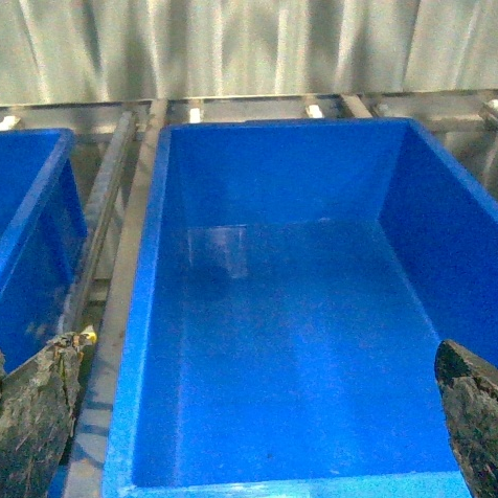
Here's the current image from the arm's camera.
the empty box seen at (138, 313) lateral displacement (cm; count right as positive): -7.7
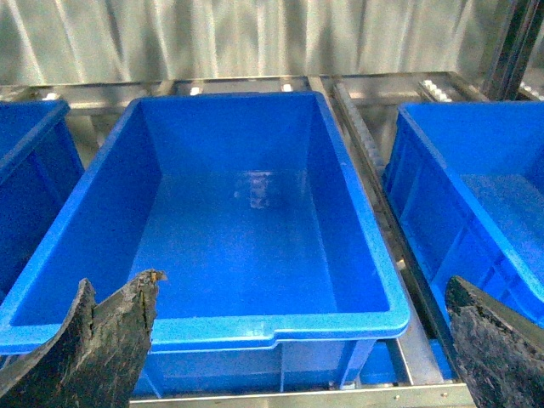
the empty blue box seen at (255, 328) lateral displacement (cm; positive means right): -2.2
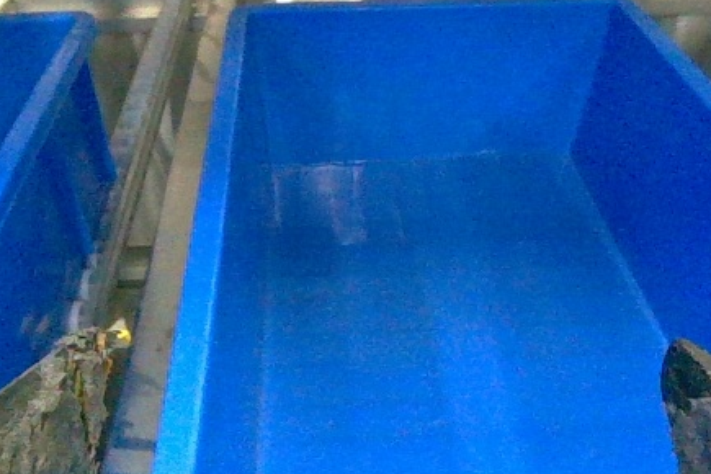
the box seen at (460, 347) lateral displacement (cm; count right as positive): +9.4
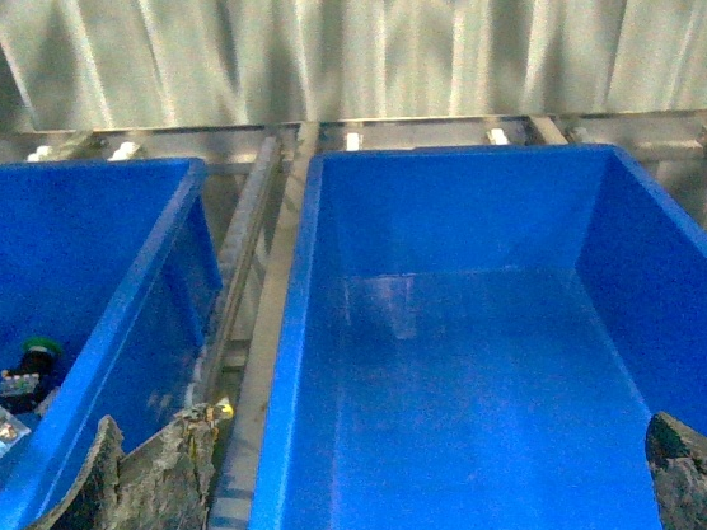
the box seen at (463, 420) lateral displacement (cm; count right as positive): +6.9
